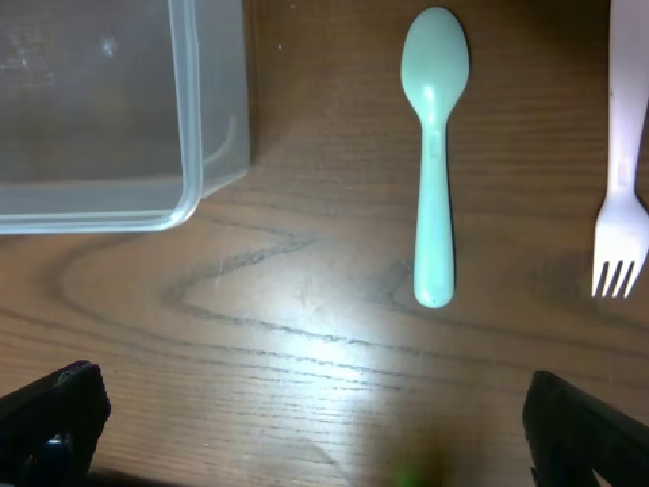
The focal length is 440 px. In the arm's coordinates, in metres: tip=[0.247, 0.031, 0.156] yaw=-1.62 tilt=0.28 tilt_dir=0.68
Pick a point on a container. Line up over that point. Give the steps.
Container: pixel (64, 112)
Where the gripper would land: (364, 238)
Gap right in the picture: about -0.192 m
Gap up in the picture: about 0.074 m
Picture right, in the arm's axes = (cos(yaw), sin(yaw)) = (cos(-1.62), sin(-1.62)) = (-0.049, -0.999)
Picture up, in the arm's axes = (-sin(yaw), cos(yaw)) = (0.999, -0.049)
Move = gap right * picture right + gap up * picture up = -0.192 * (-0.049, -0.999) + 0.074 * (0.999, -0.049) = (0.083, 0.188) m
Target = tip + move = (0.247, 0.031) + (0.083, 0.188) = (0.330, 0.219) m
Length of the move = sqrt(0.083^2 + 0.188^2) = 0.206 m
Lined up before moving (within 0.02 m)? 0.206 >= 0.02, so no
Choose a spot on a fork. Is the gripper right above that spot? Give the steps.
Fork: pixel (623, 227)
Where the gripper would land: (364, 238)
Gap right in the picture: about 0.131 m
Gap up in the picture: about 0.013 m
Picture right, in the arm's axes = (cos(yaw), sin(yaw)) = (cos(-1.62), sin(-1.62)) = (-0.049, -0.999)
Picture up, in the arm's axes = (-sin(yaw), cos(yaw)) = (0.999, -0.049)
Move = gap right * picture right + gap up * picture up = 0.131 * (-0.049, -0.999) + 0.013 * (0.999, -0.049) = (0.007, -0.132) m
Target = tip + move = (0.247, 0.031) + (0.007, -0.132) = (0.254, -0.101) m
Length of the move = sqrt(0.007^2 + (-0.132)^2) = 0.132 m
Lined up (within 0.02 m)? 0.132 >= 0.02, so no
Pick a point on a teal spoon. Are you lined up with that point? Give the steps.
Teal spoon: pixel (437, 46)
Where the gripper would land: (364, 238)
Gap right in the picture: about 0.034 m
Gap up in the picture: about 0.102 m
Picture right, in the arm's axes = (cos(yaw), sin(yaw)) = (cos(-1.62), sin(-1.62)) = (-0.049, -0.999)
Picture up, in the arm's axes = (-sin(yaw), cos(yaw)) = (0.999, -0.049)
Move = gap right * picture right + gap up * picture up = 0.034 * (-0.049, -0.999) + 0.102 * (0.999, -0.049) = (0.100, -0.039) m
Target = tip + move = (0.247, 0.031) + (0.100, -0.039) = (0.347, -0.008) m
Length of the move = sqrt(0.100^2 + (-0.039)^2) = 0.107 m
Lined up (within 0.02 m)? 0.107 >= 0.02, so no
